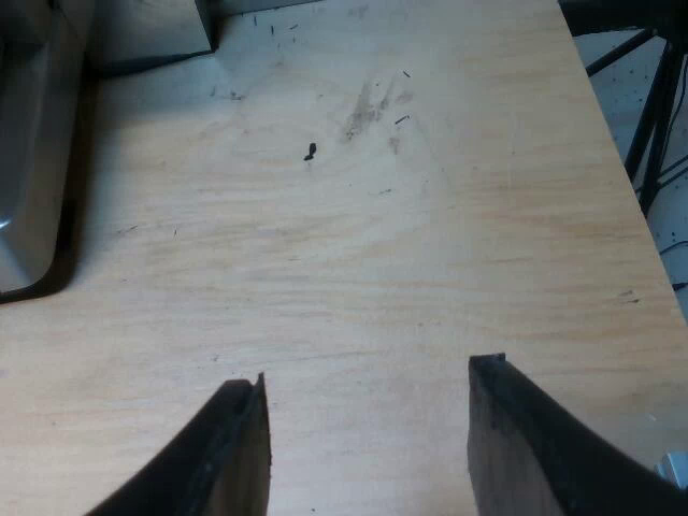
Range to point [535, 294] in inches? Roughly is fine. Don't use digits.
twelve inches
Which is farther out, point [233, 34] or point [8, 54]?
point [233, 34]
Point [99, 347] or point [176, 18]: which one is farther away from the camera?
point [176, 18]
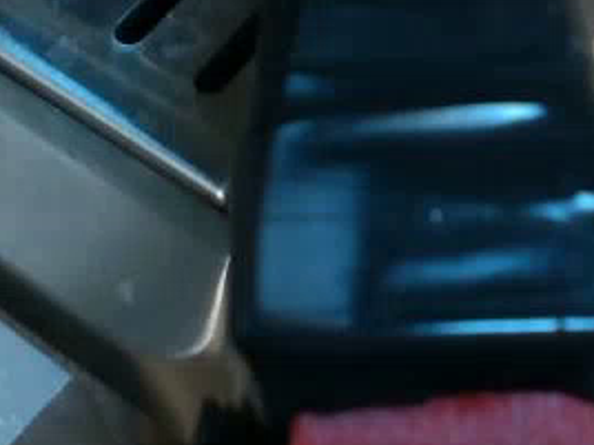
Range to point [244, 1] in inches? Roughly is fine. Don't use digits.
eight inches
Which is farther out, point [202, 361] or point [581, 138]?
point [202, 361]
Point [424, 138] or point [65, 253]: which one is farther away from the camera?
point [65, 253]
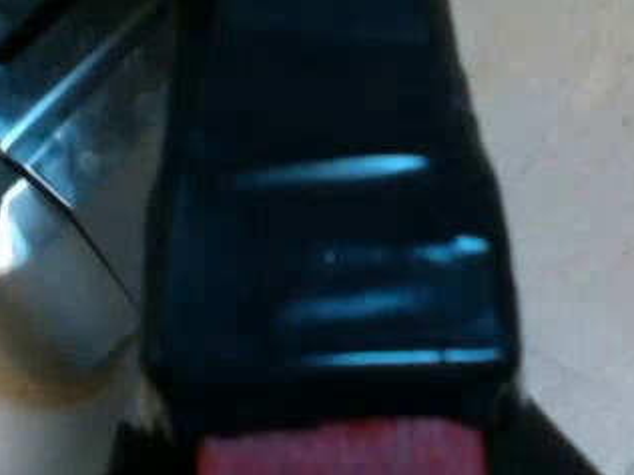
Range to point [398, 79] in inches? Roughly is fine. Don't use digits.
four inches
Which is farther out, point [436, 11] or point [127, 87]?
point [127, 87]
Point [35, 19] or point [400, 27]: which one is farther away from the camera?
point [35, 19]
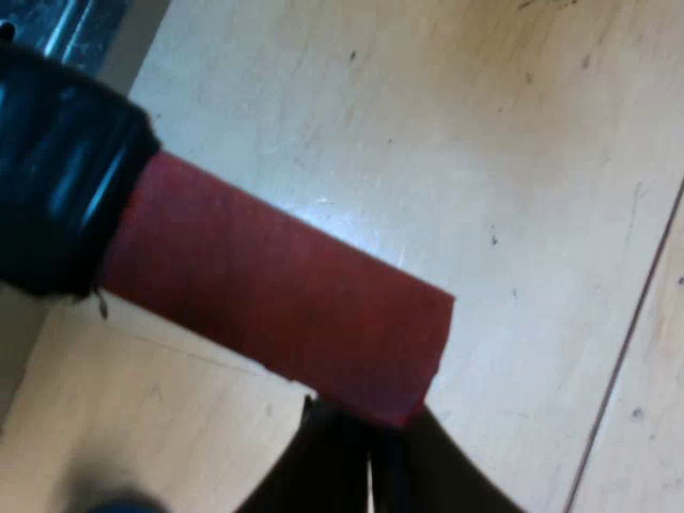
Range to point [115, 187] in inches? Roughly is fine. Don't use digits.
three inches
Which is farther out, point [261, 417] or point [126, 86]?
point [261, 417]
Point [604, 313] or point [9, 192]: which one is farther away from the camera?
point [604, 313]
